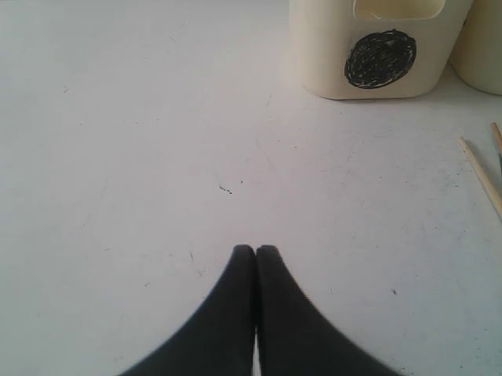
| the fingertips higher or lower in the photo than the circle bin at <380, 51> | lower |
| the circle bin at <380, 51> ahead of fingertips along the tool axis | 11 inches |
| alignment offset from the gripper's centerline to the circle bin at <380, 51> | 5 inches to the right, 2 inches up |
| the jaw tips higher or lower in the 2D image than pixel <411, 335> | higher |
